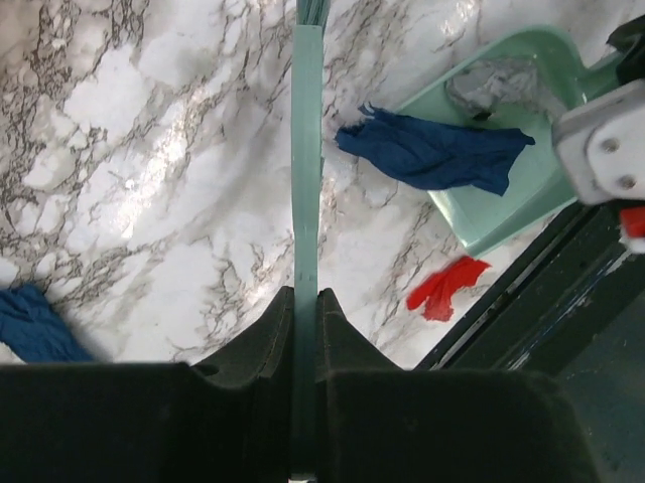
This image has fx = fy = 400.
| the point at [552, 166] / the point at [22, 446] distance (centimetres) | 38 |
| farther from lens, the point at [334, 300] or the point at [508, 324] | point at [508, 324] |
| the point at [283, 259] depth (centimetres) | 34 |
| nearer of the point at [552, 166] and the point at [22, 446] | point at [22, 446] |
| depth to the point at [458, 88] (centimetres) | 29 |
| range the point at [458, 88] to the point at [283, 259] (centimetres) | 19 |
